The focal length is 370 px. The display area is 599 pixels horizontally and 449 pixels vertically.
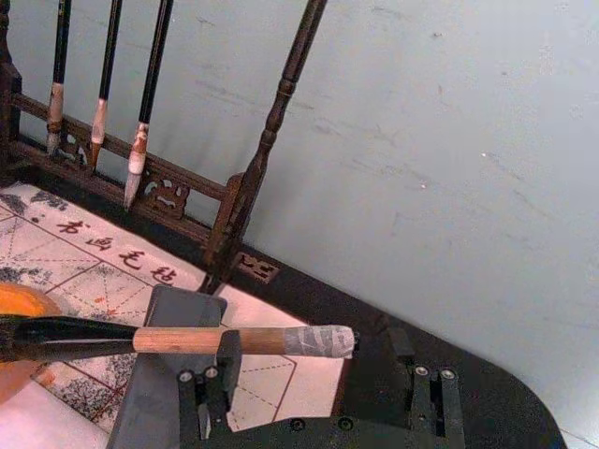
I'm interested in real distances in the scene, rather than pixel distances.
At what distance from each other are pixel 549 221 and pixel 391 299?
18.1 centimetres

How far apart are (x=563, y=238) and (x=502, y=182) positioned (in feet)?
0.27

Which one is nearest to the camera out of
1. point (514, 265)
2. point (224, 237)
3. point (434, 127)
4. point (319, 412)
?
point (319, 412)

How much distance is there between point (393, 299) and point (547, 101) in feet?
0.82

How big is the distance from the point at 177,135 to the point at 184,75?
0.07 m

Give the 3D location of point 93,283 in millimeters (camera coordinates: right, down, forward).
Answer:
(-173, 50, 311)

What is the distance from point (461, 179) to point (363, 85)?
135mm

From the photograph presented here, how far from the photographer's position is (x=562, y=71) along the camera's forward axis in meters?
0.31

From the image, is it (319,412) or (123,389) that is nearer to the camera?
(123,389)

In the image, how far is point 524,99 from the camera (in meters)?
0.33

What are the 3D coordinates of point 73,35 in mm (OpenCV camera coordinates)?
(-262, -222, 427)

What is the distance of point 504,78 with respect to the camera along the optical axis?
32.5 cm

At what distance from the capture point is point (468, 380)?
37.9 centimetres

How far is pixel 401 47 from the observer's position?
34.1 centimetres

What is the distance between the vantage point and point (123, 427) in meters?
0.16

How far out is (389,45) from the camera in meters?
0.34

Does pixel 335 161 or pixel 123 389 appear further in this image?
pixel 335 161

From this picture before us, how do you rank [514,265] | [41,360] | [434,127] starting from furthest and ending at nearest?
[514,265] → [434,127] → [41,360]

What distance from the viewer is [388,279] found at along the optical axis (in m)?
0.43

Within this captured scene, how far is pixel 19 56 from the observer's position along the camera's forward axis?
0.46 metres

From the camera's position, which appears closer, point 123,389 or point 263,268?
point 123,389

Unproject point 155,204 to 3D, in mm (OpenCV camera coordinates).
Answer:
(-128, -19, 333)

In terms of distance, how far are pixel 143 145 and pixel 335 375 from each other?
253mm
